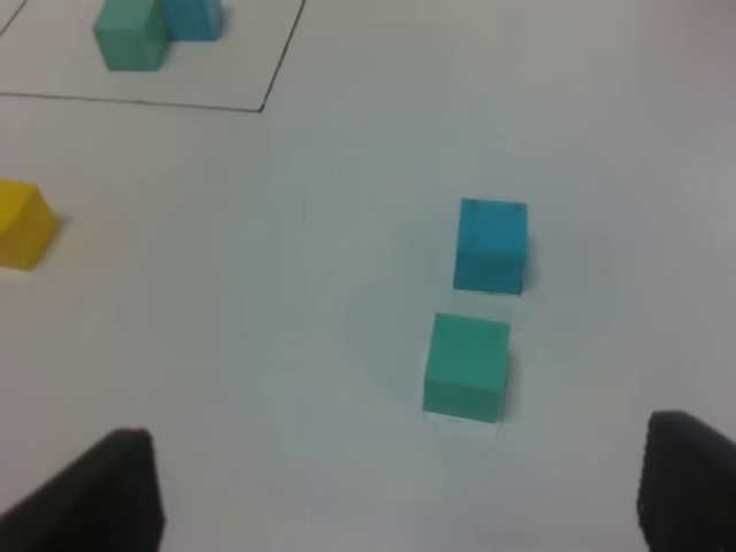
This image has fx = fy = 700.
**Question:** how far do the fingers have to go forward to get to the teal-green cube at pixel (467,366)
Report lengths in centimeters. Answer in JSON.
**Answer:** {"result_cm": 21.2}

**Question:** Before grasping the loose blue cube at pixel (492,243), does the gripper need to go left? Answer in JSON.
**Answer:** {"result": false}

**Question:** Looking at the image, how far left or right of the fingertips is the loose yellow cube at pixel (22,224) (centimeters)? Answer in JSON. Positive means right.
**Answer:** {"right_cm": -20.8}

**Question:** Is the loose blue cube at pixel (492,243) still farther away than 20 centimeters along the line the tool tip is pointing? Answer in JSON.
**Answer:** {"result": true}

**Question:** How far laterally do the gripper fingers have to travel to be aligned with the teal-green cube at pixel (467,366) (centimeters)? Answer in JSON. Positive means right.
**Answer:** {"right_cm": 5.4}

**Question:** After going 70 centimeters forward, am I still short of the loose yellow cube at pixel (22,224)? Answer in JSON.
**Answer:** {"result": false}

